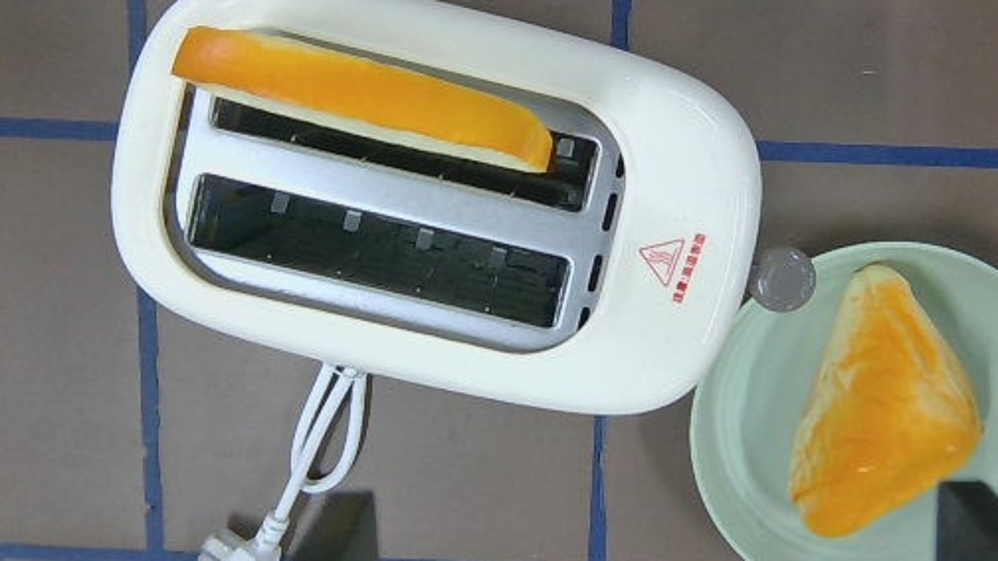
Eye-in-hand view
(1) Hey, is the hand aimed at the toaster at 575,286 to within about 1.2 in?
Solution: Yes.
(2) Robot, how far forward along the tool axis is the toaster at 575,286 from your fingertips?
Solution: 6.3 in.
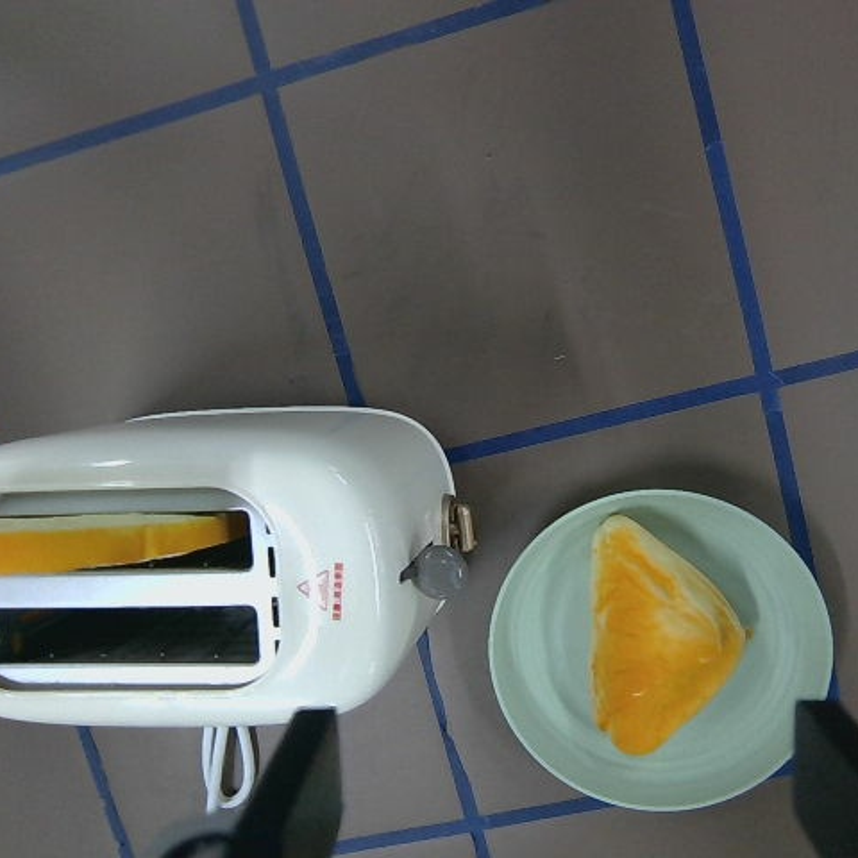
(3) Hey, is the hand aimed at the toaster at 279,621 to within about 2 in?
Solution: No.
(4) Robot, how far forward along the tool axis is the green plate at 730,749 from your fingertips?
Solution: 13.1 in.
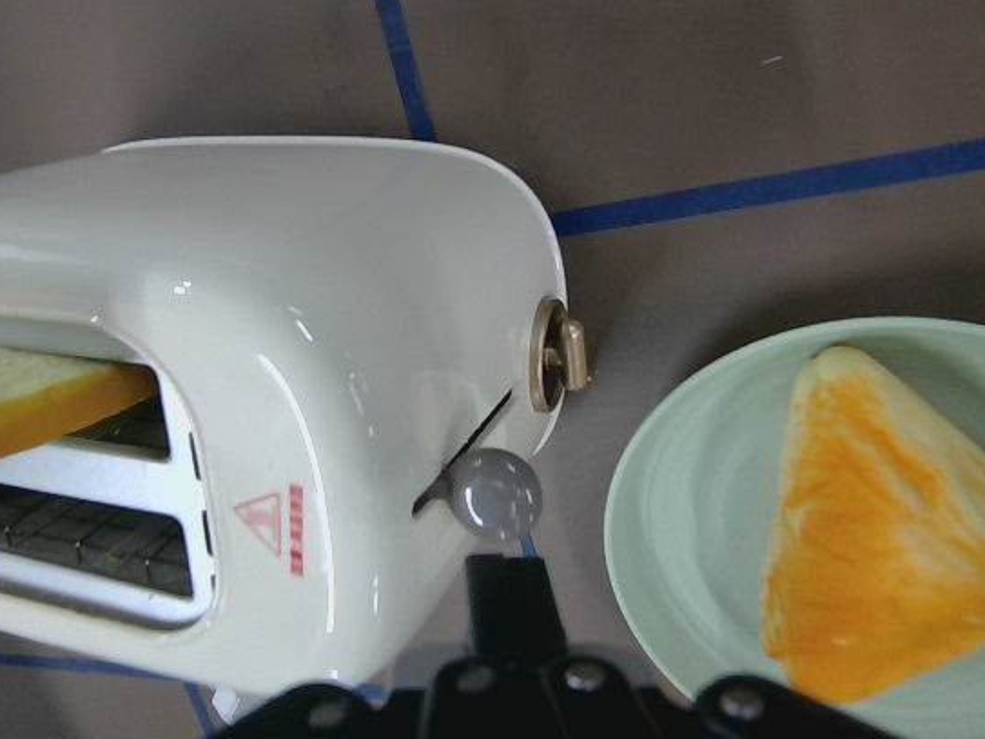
(5) Hey, is the hand aimed at the toaster at 332,302 to within about 2 in?
Solution: No.
(6) Robot, how far forward along the tool axis is the green plate at 690,507 from your fingertips?
Solution: 6.8 in.
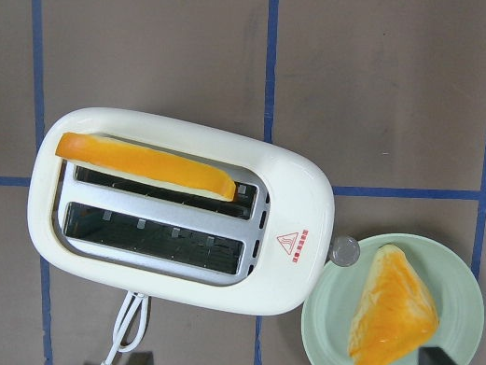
(7) Hey, is the hand aimed at the green plate at 328,309 to within about 2 in?
Solution: No.
(8) Robot, how far forward along the tool axis is the toaster at 245,255 from your fingertips?
Solution: 6.2 in.
